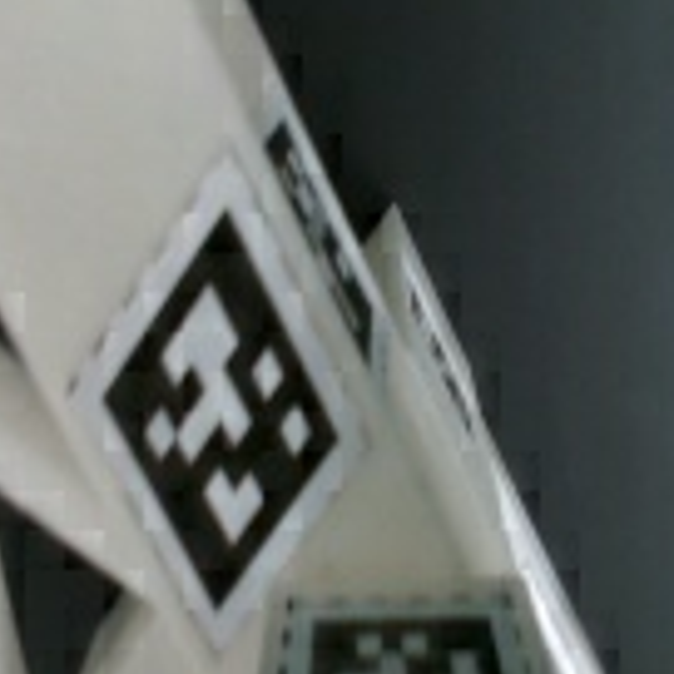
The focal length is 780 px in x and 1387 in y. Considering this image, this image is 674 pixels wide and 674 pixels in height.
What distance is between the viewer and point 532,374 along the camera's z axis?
0.19 metres

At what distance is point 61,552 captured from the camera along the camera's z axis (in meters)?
0.20

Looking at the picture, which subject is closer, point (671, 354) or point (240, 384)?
point (240, 384)

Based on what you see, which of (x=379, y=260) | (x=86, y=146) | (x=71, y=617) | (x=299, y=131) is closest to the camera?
(x=86, y=146)

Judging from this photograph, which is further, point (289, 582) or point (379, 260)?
point (379, 260)

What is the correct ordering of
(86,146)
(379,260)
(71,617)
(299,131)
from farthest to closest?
(71,617), (379,260), (299,131), (86,146)

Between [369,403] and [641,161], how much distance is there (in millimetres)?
113

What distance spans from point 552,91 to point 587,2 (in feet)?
0.04

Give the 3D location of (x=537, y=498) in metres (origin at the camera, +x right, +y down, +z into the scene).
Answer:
(0.051, 0.023, 0.196)

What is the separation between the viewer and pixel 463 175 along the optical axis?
0.608 feet

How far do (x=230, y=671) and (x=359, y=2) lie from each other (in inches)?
4.13

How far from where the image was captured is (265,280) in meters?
0.10

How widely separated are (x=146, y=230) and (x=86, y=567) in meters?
0.12

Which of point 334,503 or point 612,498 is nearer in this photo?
point 334,503

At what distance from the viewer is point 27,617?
20.9 cm

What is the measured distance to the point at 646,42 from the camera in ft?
0.59

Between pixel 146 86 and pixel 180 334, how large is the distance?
0.02 m

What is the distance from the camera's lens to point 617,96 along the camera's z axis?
0.595ft

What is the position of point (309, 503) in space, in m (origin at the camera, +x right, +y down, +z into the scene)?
(-0.003, 0.012, 0.099)

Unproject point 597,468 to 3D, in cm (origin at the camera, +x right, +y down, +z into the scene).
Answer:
(6.5, 1.9, 19.4)

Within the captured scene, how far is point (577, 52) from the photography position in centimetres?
18.0

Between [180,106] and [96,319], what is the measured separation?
18 mm

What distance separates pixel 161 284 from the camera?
9.6 centimetres
